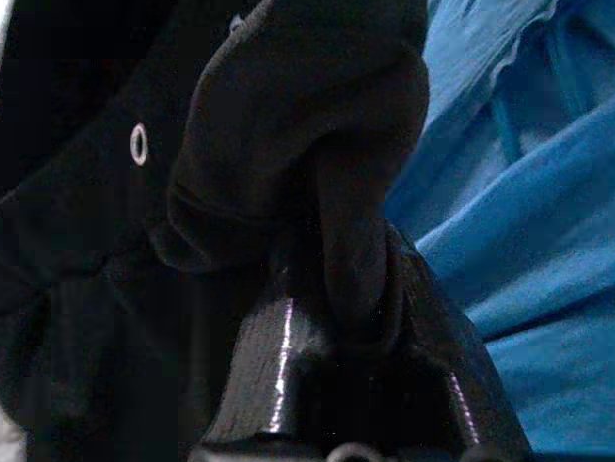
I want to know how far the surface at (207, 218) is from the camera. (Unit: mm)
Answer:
approximately 87mm
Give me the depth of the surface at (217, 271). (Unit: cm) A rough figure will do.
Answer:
approximately 10cm
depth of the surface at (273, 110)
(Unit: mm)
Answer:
approximately 64mm
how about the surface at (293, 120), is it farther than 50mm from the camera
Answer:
yes
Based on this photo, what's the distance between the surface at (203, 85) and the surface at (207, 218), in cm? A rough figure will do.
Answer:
approximately 3cm
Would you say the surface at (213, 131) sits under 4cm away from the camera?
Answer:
no
